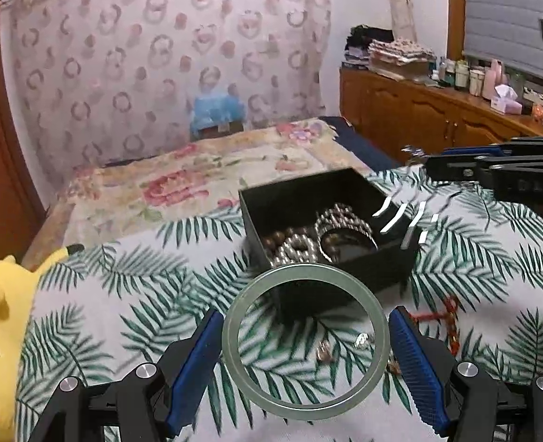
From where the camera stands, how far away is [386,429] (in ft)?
0.471

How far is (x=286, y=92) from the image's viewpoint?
6.566 ft

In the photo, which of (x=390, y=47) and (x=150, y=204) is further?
(x=390, y=47)

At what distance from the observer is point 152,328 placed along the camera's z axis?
0.228m

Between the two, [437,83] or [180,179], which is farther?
[437,83]

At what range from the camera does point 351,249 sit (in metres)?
0.278

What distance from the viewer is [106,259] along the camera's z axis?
0.310m

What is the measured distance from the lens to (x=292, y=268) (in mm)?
137

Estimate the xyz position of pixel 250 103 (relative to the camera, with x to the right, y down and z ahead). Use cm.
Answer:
(-16.5, -85.4, 199.1)

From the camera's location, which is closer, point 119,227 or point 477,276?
point 477,276

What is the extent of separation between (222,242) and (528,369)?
1.074 feet

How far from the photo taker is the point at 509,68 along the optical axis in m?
1.067

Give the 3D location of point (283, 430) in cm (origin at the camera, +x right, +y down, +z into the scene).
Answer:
(0.4, 13.6, 15.4)

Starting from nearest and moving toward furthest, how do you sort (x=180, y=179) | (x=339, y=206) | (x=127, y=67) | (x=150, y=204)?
1. (x=339, y=206)
2. (x=150, y=204)
3. (x=180, y=179)
4. (x=127, y=67)

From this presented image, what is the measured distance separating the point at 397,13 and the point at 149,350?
7.535 ft

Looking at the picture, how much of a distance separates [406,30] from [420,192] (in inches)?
76.54

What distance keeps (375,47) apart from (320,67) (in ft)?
1.701

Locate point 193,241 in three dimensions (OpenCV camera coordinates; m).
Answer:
(-0.089, 0.022, 0.320)

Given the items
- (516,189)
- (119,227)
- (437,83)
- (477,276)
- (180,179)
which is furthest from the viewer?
(437,83)

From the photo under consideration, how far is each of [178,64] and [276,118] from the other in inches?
32.91

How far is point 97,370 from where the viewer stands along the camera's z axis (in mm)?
193

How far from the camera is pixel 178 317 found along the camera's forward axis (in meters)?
0.238

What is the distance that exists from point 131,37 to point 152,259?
6.221ft
